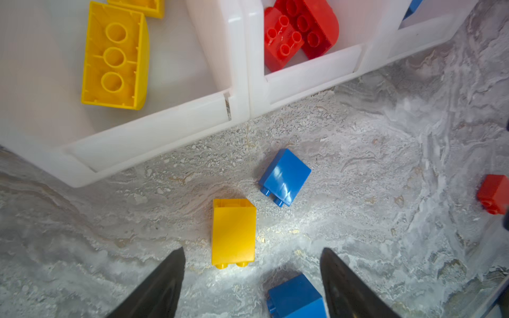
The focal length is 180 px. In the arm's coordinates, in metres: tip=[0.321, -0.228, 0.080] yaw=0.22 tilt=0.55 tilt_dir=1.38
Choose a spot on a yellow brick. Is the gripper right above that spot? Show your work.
Yellow brick: pixel (233, 231)
Where the gripper would land: (238, 231)
Offset right in the picture ≈ -0.003 m
Offset up in the picture ≈ 0.001 m
Picture right, in the arm's axes = (cos(yaw), sin(yaw)) = (cos(0.22), sin(0.22)) = (0.976, 0.218)
Picture up, in the arm's axes = (-sin(yaw), cos(yaw)) = (-0.218, 0.976)
Move = offset right × picture right + offset up × picture up = -0.003 × (0.976, 0.218) + 0.001 × (-0.218, 0.976) = (-0.003, 0.000) m
New position = tip + move = (0.321, -0.228) + (-0.003, 0.000) = (0.318, -0.228) m
Length of the move = √((-0.003)² + 0.000²) = 0.003 m
Lined up (within 0.02 m)? 0.003 < 0.02, so yes
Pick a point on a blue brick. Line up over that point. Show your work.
Blue brick: pixel (285, 176)
Where the gripper would land: (238, 231)
Offset right in the picture ≈ 0.045 m
Offset up in the picture ≈ 0.036 m
Picture right, in the arm's axes = (cos(yaw), sin(yaw)) = (cos(0.22), sin(0.22)) = (0.976, 0.218)
Picture up, in the arm's axes = (-sin(yaw), cos(yaw)) = (-0.218, 0.976)
Move = offset right × picture right + offset up × picture up = 0.045 × (0.976, 0.218) + 0.036 × (-0.218, 0.976) = (0.036, 0.045) m
New position = tip + move = (0.321, -0.228) + (0.036, 0.045) = (0.357, -0.183) m
Length of the move = √(0.036² + 0.045²) = 0.058 m
Already lined up (within 0.02 m)? 0.058 ≥ 0.02, so no
